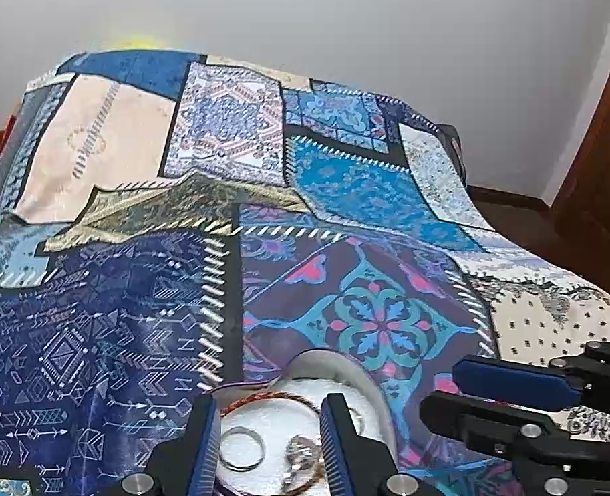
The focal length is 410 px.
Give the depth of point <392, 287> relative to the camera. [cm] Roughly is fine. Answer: About 30 centimetres
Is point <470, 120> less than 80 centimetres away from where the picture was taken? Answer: Nope
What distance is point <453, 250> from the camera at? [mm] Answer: About 485 millimetres
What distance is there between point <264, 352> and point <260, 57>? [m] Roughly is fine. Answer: About 1.33 metres
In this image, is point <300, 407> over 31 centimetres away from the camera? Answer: Nope
